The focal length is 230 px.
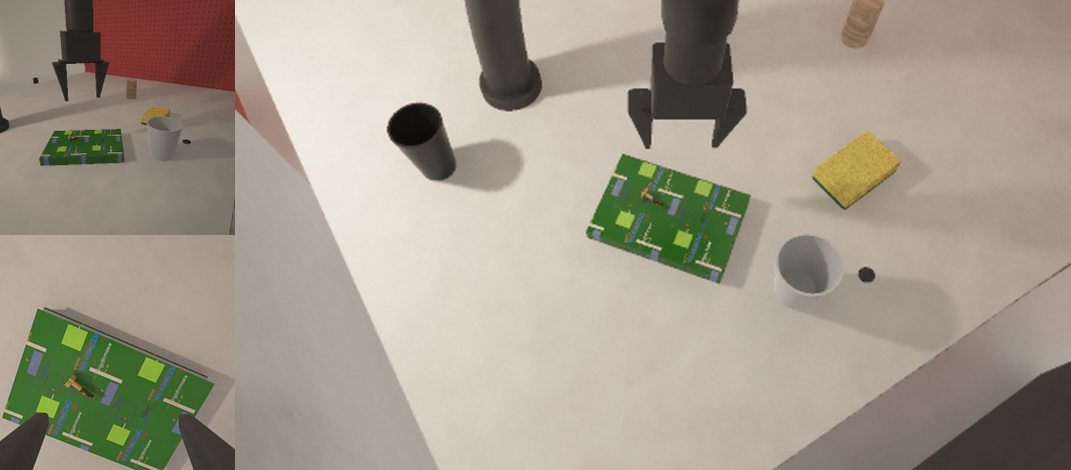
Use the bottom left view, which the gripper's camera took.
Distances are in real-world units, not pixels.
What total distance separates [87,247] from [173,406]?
0.578 feet

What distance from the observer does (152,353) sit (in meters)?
0.239

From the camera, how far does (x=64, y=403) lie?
9.26 inches

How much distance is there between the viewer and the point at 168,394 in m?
0.230

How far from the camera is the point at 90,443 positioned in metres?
0.247

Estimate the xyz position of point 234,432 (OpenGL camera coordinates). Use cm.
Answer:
(13.3, -9.0, -26.2)

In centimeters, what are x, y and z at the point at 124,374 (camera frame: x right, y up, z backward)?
(0.7, -2.2, -22.6)

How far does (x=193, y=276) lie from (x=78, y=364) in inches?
5.47

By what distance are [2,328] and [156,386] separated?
17.0 centimetres

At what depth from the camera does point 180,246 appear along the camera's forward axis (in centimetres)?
21.3

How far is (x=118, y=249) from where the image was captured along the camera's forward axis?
0.703 ft

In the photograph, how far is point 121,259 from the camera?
0.217 meters

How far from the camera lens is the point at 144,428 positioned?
24.1 centimetres

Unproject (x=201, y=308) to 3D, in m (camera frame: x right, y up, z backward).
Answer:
(0.082, 0.043, -0.227)

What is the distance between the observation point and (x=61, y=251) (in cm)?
21.6
